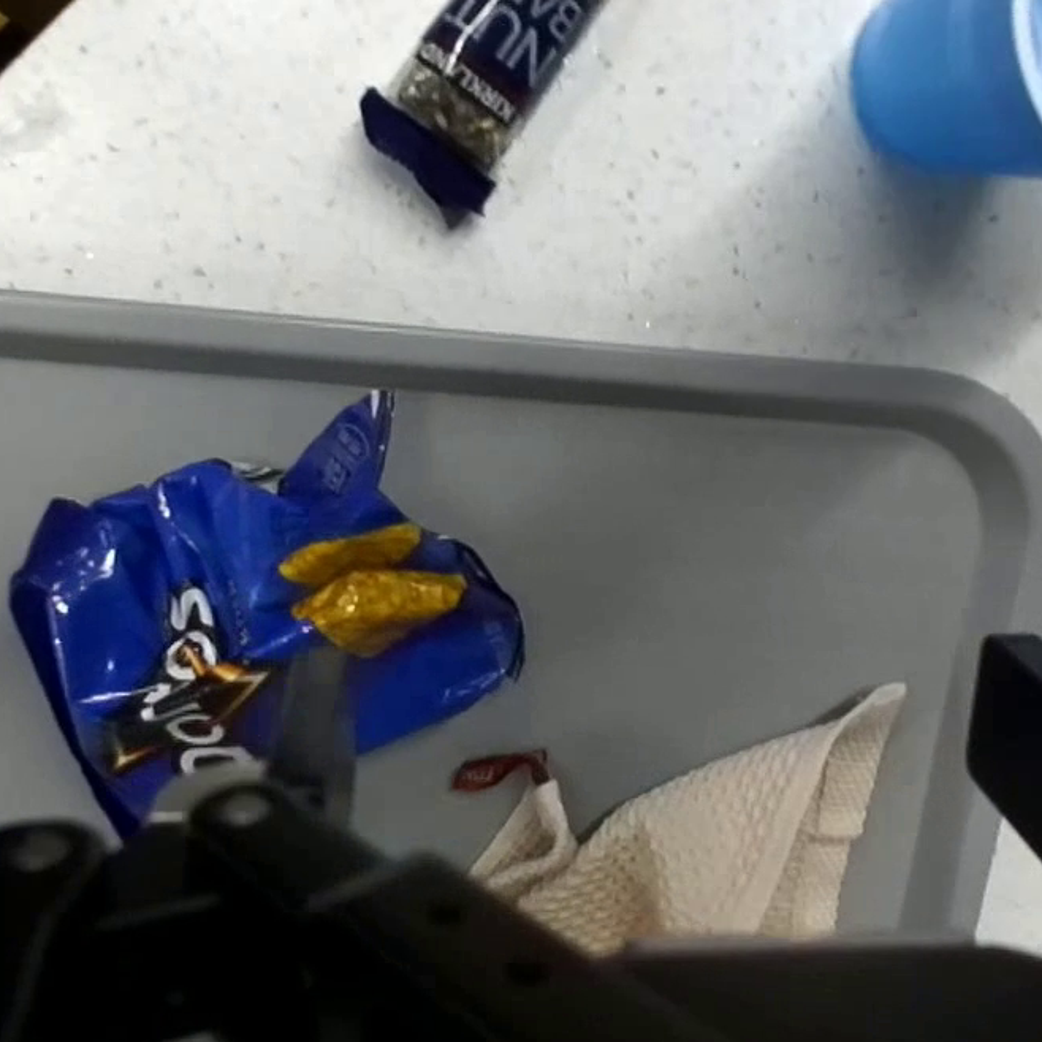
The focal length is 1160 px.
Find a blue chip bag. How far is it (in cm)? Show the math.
Position in the image: (200, 575)
Edge pixels: (43, 684), (456, 540)
Size in pixels = sqrt((456 - 43)^2 + (684 - 540)^2) = 437 px
Actual size: about 11.5 cm
Distance from the camera = focal length * actual size / size in pixels = 1160 * 11.5 / 437 = 30.5 cm
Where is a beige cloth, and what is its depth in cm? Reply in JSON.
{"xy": [713, 857], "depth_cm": 37.8}
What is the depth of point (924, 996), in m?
0.092
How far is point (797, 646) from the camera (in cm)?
38.4
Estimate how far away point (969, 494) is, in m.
0.376
